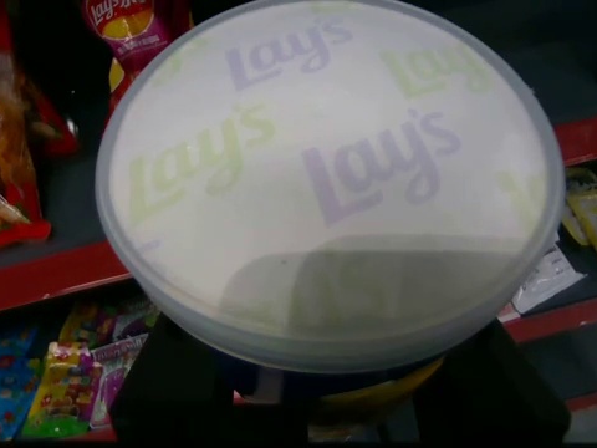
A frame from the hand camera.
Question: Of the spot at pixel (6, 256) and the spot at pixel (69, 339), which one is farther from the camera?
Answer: The spot at pixel (69, 339).

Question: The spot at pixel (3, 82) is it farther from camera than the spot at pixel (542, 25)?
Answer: No.

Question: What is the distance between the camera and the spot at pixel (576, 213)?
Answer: Approximately 779 millimeters.

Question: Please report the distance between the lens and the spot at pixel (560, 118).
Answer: Approximately 364 millimeters.

